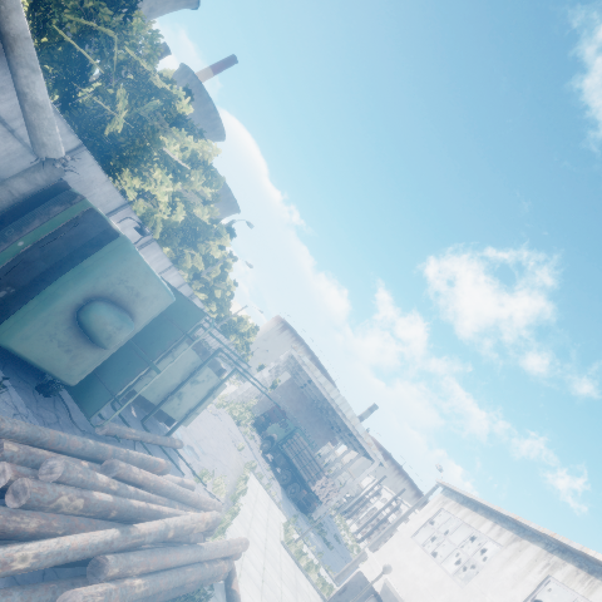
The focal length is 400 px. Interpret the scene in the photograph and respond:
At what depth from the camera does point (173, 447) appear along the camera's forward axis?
515 inches

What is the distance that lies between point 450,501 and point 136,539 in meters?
17.2

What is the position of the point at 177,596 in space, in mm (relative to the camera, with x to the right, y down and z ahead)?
(-2255, 5466, 7178)

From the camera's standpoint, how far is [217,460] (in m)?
18.4

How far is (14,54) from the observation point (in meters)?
7.22

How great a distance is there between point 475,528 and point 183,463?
11.8 meters

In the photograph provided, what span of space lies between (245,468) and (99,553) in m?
18.3

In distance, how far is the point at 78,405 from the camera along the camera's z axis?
8862mm

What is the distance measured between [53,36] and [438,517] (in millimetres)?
25383

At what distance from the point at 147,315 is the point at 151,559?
467cm

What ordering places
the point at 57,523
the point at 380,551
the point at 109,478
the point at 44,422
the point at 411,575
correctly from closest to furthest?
the point at 57,523, the point at 109,478, the point at 44,422, the point at 411,575, the point at 380,551

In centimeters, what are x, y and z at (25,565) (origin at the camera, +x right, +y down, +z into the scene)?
(-296, 288, 437)

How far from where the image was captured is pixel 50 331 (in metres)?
7.58

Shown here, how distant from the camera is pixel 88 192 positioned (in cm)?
1148

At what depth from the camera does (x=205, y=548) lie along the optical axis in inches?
303

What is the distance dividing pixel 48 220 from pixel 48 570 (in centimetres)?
599

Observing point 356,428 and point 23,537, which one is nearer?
point 23,537

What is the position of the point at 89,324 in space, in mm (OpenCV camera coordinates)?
(-3869, 478, 7740)

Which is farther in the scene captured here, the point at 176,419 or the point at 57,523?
the point at 176,419

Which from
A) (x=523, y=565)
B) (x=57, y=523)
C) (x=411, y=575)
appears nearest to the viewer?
(x=57, y=523)

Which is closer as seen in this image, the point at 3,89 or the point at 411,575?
the point at 3,89

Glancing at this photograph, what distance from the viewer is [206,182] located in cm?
1755

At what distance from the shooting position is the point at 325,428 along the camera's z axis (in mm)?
55973
